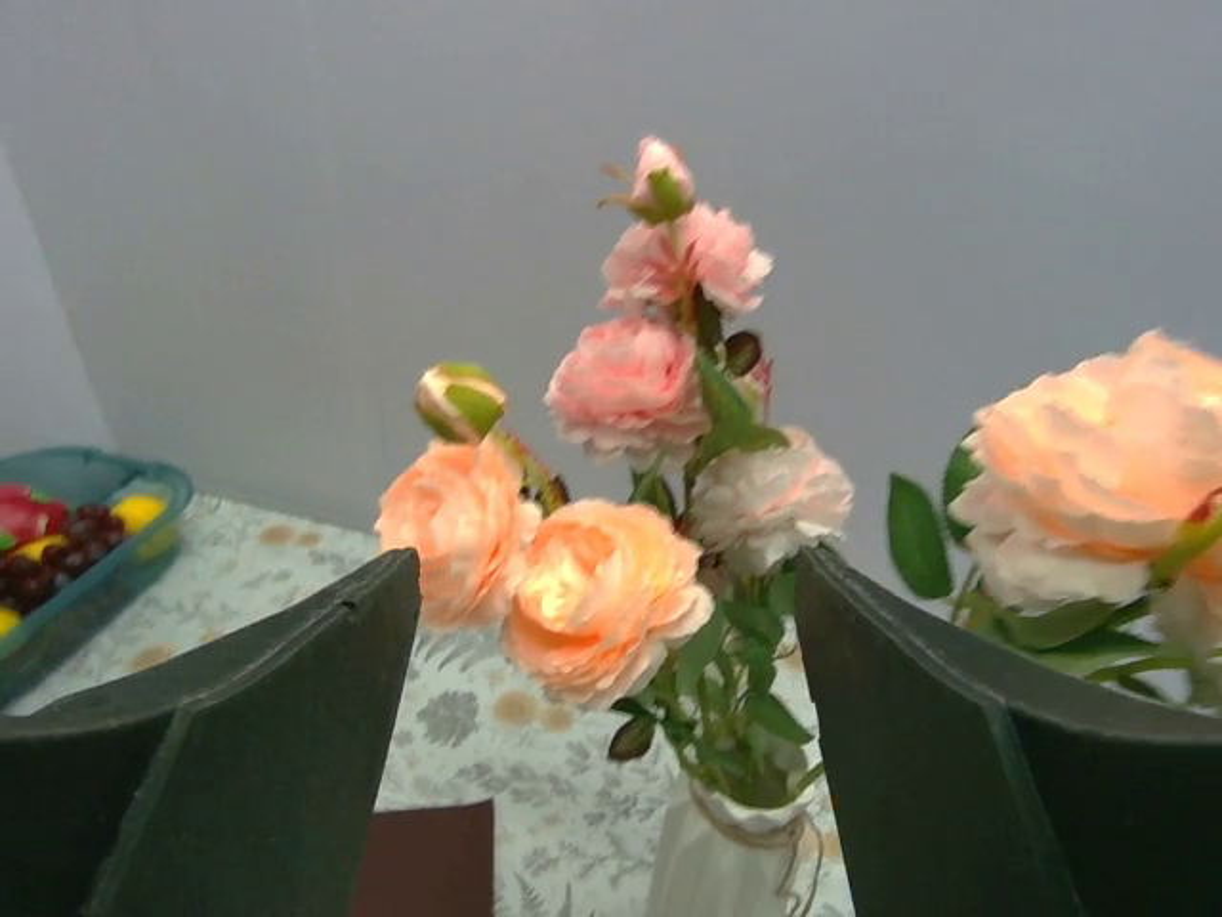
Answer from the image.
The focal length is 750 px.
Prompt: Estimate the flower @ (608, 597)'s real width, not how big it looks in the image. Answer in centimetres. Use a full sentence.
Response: To fit around the flower @ (608, 597), the fingers should spread 7.3 cm.

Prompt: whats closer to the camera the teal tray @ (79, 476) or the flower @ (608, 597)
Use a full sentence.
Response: Weighing the teal tray @ (79, 476) against the flower @ (608, 597) for camera distance, the nearer is the flower.

